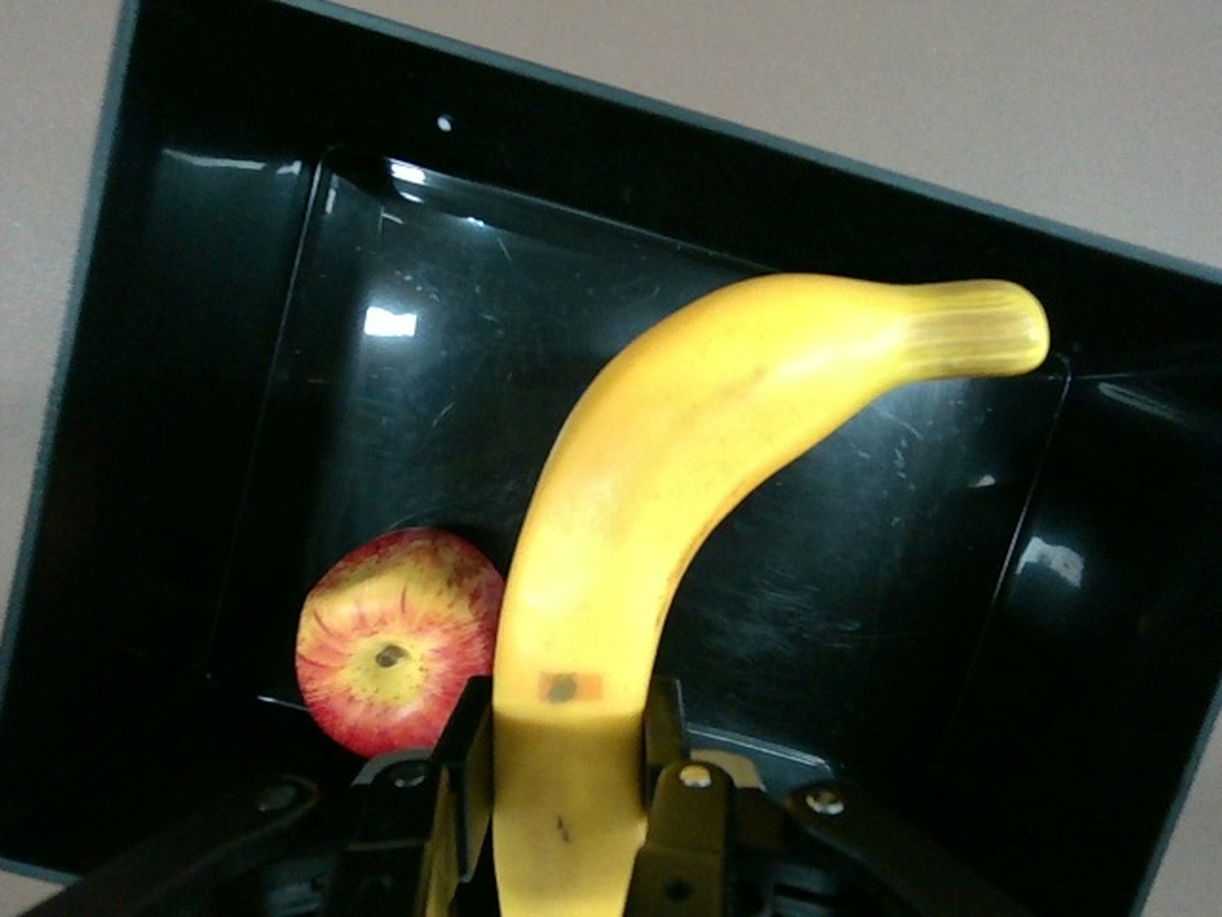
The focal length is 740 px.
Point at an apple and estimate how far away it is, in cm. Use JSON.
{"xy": [396, 629], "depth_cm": 22.8}
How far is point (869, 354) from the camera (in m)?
0.133
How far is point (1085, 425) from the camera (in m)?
0.278
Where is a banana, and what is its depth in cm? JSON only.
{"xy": [739, 381], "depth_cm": 13.0}
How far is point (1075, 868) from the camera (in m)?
0.237
